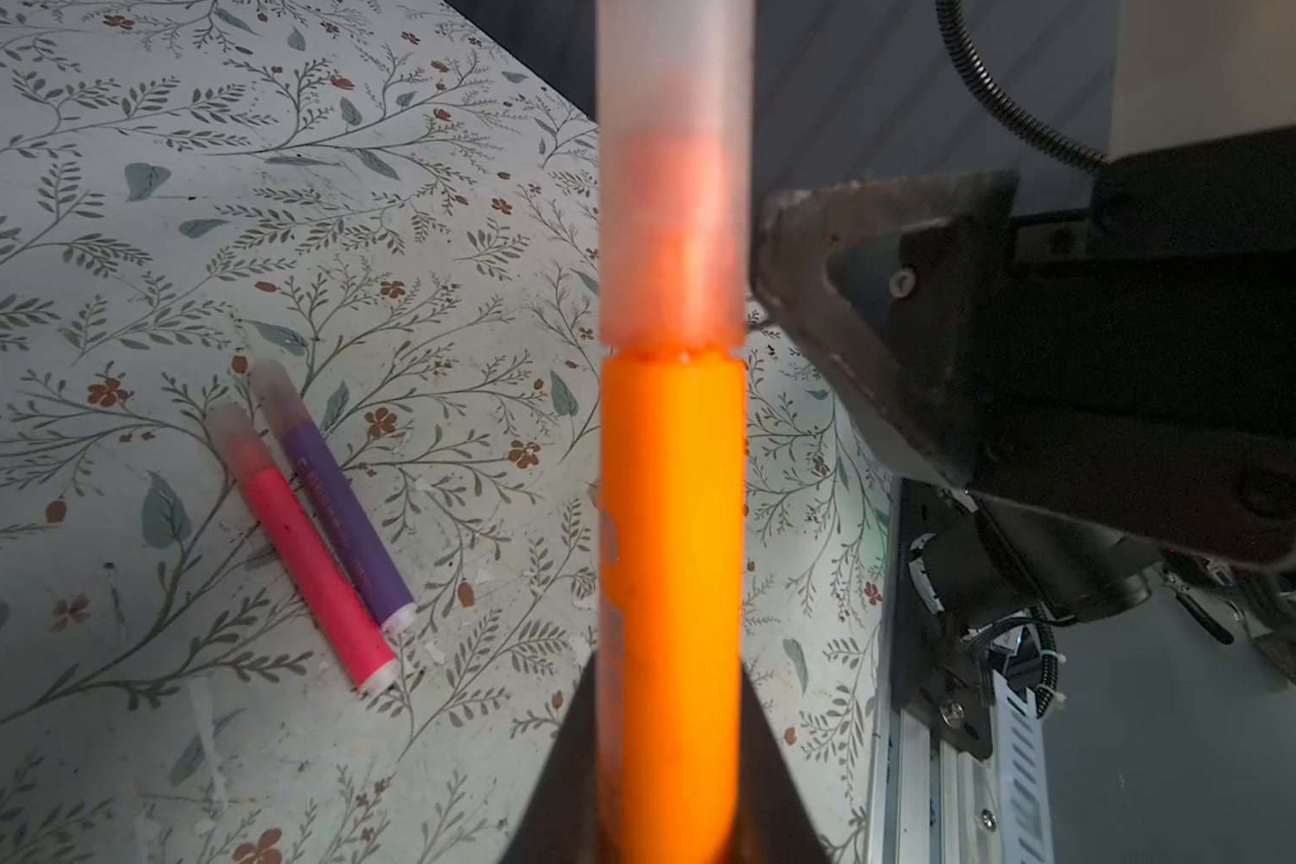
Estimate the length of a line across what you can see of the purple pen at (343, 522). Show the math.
Actual size ≈ 14.0 cm
Edge pixels: (255, 362), (404, 631)
Size in the image = √((404 - 255)² + (631 - 362)²) = 308 px
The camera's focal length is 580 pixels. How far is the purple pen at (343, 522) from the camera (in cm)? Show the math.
Distance from the camera = focal length · actual size / size in the image = 580 · 14.0 / 308 = 26.4 cm
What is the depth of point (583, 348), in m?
0.399
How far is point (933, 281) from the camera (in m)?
0.128
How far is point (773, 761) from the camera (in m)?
0.062
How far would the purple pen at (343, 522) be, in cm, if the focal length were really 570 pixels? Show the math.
Distance from the camera = focal length · actual size / size in the image = 570 · 14.0 / 308 = 25.9 cm
